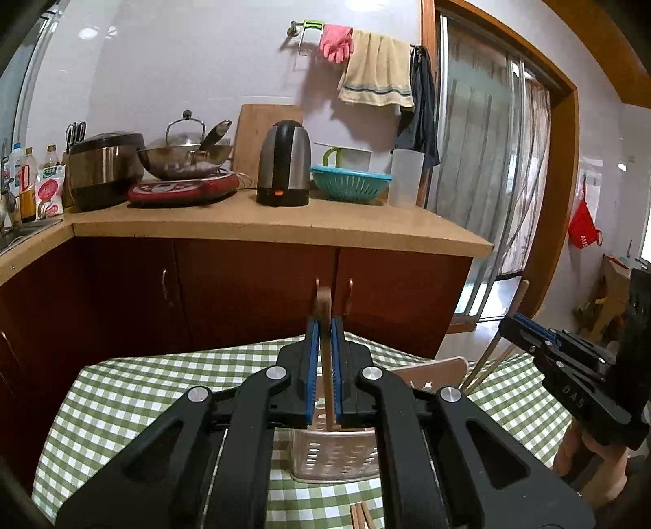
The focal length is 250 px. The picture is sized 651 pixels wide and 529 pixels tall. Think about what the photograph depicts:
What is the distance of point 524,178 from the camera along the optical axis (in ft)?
4.445

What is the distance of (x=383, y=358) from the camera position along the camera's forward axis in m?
0.486

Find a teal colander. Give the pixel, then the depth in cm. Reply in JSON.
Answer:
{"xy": [350, 183], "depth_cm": 74.3}

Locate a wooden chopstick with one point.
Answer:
[325, 358]

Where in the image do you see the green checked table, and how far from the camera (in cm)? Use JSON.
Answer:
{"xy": [134, 398], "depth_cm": 24.8}

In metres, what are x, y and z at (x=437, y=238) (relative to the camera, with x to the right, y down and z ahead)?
(0.250, -0.054, 0.519)

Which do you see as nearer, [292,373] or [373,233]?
[292,373]

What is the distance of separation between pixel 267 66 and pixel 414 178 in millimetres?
750

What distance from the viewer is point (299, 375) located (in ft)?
0.259

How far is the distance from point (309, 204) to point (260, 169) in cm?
17.0

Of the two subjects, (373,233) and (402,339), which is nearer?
(373,233)

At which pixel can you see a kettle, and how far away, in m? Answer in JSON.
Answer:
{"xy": [285, 162], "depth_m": 0.573}

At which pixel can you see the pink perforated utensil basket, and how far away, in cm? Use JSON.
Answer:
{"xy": [333, 455], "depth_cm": 17.3}

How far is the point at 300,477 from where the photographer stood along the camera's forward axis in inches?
8.04

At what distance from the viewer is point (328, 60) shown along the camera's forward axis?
0.691 metres

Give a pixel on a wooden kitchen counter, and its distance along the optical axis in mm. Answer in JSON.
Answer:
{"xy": [264, 221], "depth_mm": 483}

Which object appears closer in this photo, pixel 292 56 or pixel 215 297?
pixel 215 297

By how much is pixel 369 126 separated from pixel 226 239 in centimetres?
79.1

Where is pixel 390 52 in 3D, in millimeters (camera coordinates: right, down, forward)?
(262, -839, 711)

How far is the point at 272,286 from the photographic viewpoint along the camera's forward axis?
0.538 m

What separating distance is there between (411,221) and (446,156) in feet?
3.019

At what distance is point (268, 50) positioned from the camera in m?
0.742

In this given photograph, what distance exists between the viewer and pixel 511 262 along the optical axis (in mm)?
1645
